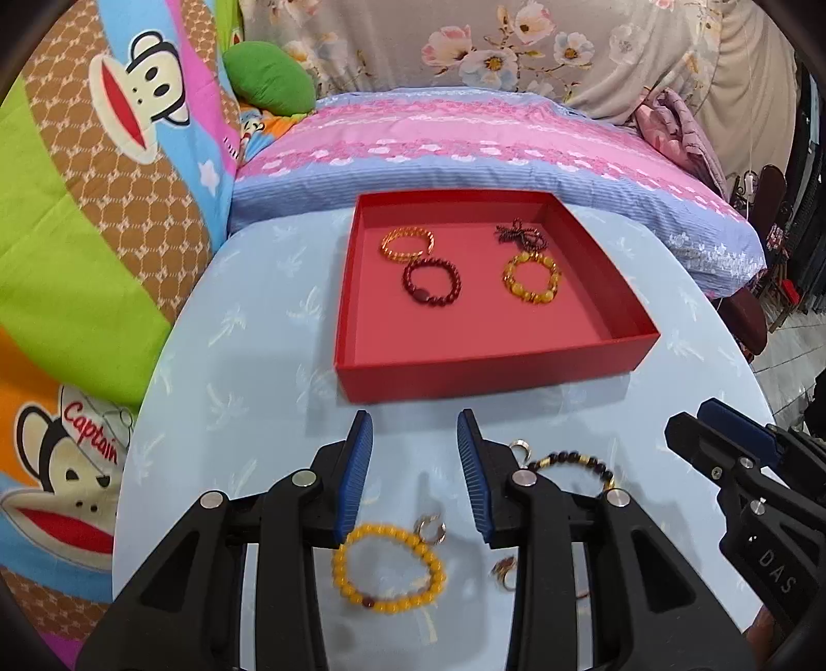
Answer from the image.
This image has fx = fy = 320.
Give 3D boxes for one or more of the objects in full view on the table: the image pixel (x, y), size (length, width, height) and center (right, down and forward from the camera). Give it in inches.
red box: [390, 346], [10.0, 9.9, 2.0], [2.6, -2.6, 11.1] in

